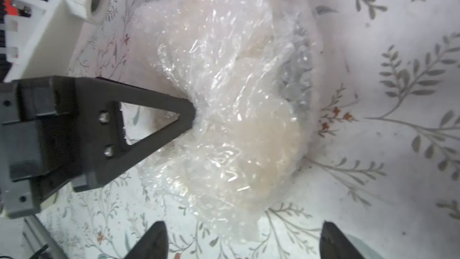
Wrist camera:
How far to the side of the end effector does the bubble wrap at (228,40) lie? No need to be exact.
That's 10 millimeters left.

how far forward along the gripper's axis is the bubble wrap at (228,40) relative to the finger tips
No need to be exact.
I'd say 82 millimeters.

From the camera's perspective on the wrist, up or down to point at the bubble wrap at (228,40)?
Direction: up.

